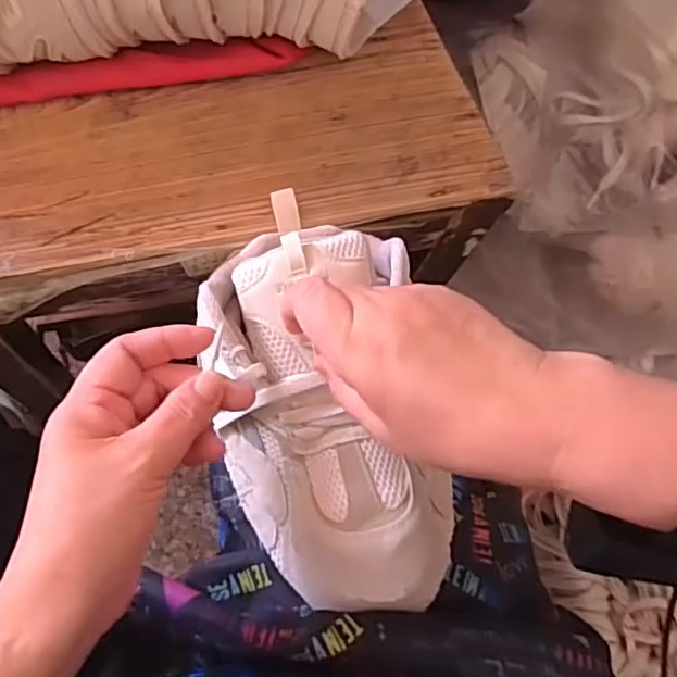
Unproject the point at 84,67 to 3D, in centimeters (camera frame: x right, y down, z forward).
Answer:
(-18.7, -20.0, 41.9)

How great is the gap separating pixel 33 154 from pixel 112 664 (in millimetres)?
324

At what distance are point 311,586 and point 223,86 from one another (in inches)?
13.37

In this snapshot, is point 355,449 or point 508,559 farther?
point 508,559

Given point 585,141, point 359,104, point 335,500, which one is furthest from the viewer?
point 585,141

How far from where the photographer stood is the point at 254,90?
0.445 metres

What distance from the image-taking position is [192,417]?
11.71 inches

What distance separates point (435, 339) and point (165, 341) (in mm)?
134

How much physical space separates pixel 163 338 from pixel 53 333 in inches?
17.79

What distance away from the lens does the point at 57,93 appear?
41.6 centimetres

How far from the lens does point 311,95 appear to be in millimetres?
451

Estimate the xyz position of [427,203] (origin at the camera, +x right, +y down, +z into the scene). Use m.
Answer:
(0.060, -0.097, 0.444)

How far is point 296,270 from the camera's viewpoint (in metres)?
0.360

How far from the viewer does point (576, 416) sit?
274mm

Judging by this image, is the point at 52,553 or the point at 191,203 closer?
the point at 52,553

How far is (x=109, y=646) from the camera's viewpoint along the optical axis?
37.9cm

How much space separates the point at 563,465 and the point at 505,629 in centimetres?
15.6

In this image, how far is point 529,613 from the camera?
413mm

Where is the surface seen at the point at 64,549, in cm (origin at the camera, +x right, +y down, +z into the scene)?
(-11.0, 8.2, 25.1)

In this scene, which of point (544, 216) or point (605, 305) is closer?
point (544, 216)

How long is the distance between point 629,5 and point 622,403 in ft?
1.232

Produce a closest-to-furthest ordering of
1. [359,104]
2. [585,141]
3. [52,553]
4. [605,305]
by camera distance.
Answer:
1. [52,553]
2. [359,104]
3. [585,141]
4. [605,305]

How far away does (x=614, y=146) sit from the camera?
0.525m
